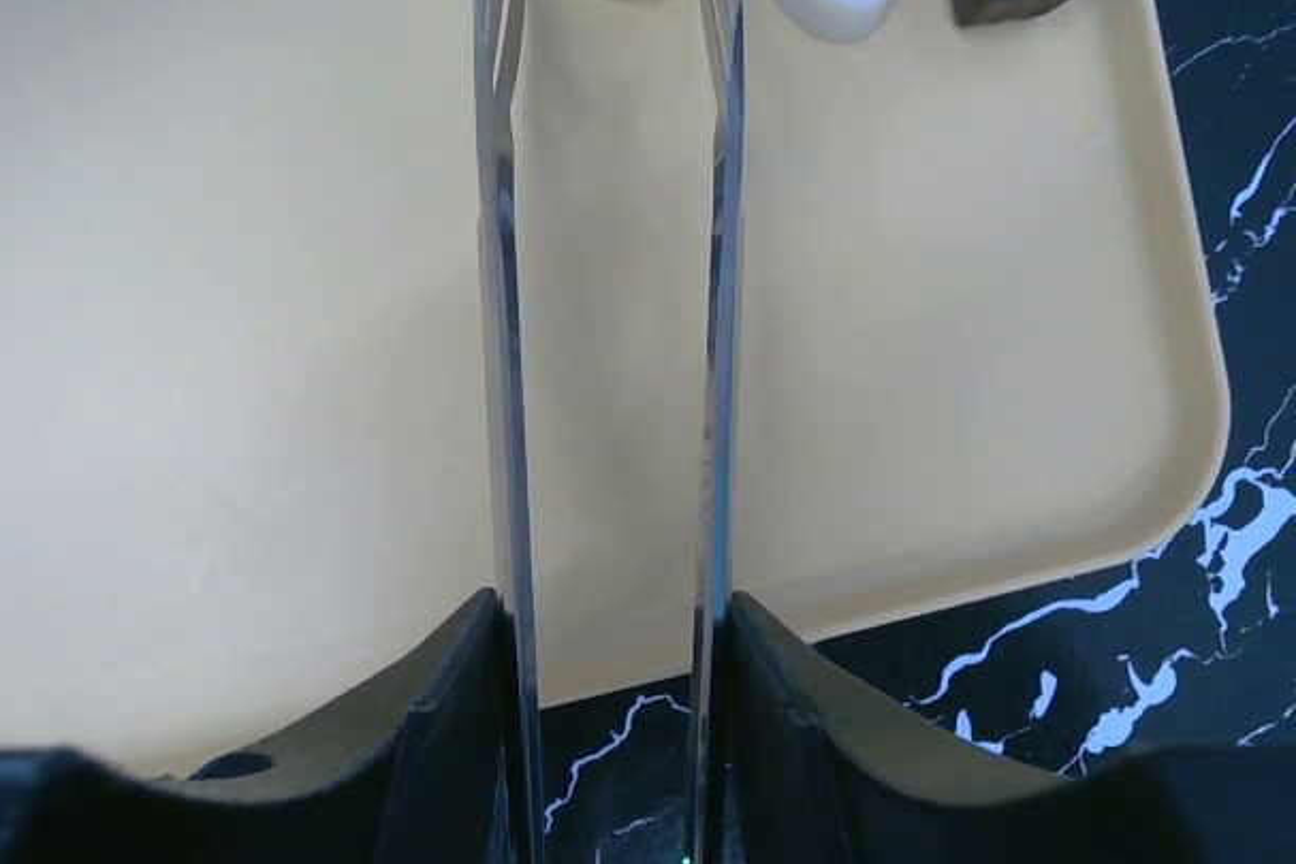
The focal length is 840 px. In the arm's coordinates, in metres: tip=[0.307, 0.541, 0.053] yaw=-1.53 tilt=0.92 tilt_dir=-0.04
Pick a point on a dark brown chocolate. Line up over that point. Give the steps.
Dark brown chocolate: pixel (981, 9)
Spot straight below the gripper: (597, 595)
Offset right in the picture: about 0.082 m
Offset up in the picture: about 0.126 m
Picture right, in the arm's axes = (cos(yaw), sin(yaw)) = (cos(-1.53), sin(-1.53)) = (0.041, -0.999)
Picture up, in the arm's axes = (-sin(yaw), cos(yaw)) = (0.999, 0.041)
Move = offset right * picture right + offset up * picture up = 0.082 * (0.041, -0.999) + 0.126 * (0.999, 0.041) = (0.129, -0.077) m
New position = tip + move = (0.307, 0.541) + (0.129, -0.077) = (0.436, 0.464) m
Length of the move = sqrt(0.129^2 + (-0.077)^2) = 0.150 m
Lined up already (within 0.02 m)? 0.150 >= 0.02, so no
